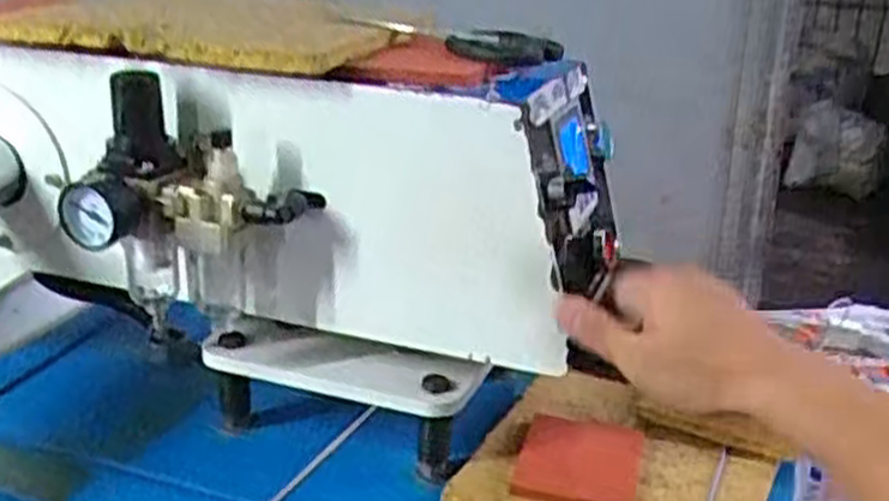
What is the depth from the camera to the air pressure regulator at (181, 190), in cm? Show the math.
Opposite edges: (111, 75), (304, 215)
True size across the line of sight ≈ 14.5 cm
Size in pixels = √((304 − 111)² + (215 − 75)²) = 238 px
Focal length ≈ 950 px
Distance = focal length × true size / size in pixels = 950 × 14.5 / 238 = 57.9 cm
